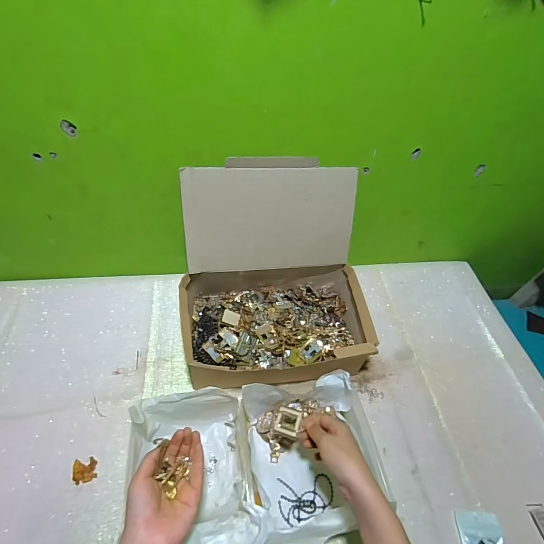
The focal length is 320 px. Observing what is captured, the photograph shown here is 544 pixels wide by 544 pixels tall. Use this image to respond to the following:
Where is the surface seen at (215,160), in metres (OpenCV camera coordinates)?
(-0.092, -0.182, 0.526)

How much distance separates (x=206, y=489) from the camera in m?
0.486

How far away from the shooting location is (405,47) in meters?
0.442

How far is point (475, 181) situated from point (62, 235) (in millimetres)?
827

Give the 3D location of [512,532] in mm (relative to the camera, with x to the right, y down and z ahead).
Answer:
(358, 389, 482)

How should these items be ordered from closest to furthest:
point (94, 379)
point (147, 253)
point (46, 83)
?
point (46, 83), point (94, 379), point (147, 253)

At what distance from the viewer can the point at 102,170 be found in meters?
0.524

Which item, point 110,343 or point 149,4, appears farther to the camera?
point 110,343

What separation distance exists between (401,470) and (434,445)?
7.9 cm

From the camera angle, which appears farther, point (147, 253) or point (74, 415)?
point (147, 253)

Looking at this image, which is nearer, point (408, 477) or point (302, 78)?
point (302, 78)

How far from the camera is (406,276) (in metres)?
0.782

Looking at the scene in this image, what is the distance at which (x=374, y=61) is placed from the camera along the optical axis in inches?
17.84

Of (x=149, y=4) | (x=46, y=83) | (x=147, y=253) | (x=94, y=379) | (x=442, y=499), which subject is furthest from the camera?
(x=147, y=253)

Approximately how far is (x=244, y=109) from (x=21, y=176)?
37.3cm

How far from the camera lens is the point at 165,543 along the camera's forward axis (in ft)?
1.080

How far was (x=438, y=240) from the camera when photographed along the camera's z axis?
0.765 meters

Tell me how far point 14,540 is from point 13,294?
1.378 ft

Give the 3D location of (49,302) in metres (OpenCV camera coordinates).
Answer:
(-0.453, 0.062, 0.658)

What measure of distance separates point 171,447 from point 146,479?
42mm

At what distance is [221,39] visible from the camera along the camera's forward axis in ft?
1.322

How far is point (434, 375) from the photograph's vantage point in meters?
0.635

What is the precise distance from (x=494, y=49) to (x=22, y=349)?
91.9 centimetres
